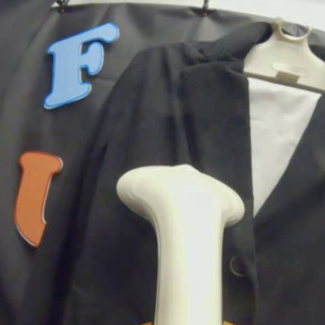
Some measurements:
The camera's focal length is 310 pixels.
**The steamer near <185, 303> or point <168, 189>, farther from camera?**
Point <168, 189>

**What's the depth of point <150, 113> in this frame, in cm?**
33 cm

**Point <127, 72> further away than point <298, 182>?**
Yes

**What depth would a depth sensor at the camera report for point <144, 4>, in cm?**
99 cm

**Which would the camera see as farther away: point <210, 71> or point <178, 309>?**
Point <210, 71>

